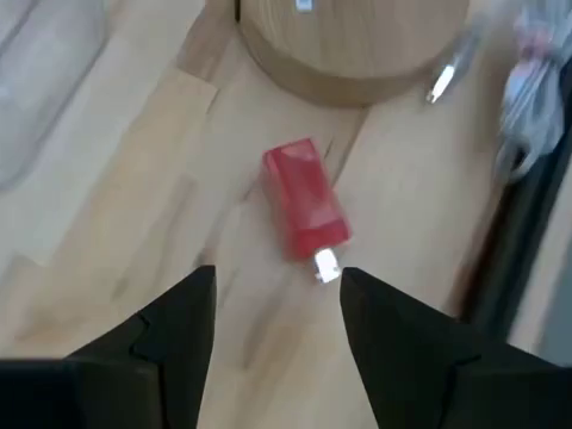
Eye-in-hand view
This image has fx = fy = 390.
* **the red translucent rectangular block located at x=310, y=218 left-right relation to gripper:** right
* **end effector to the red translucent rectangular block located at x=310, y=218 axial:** 8 cm
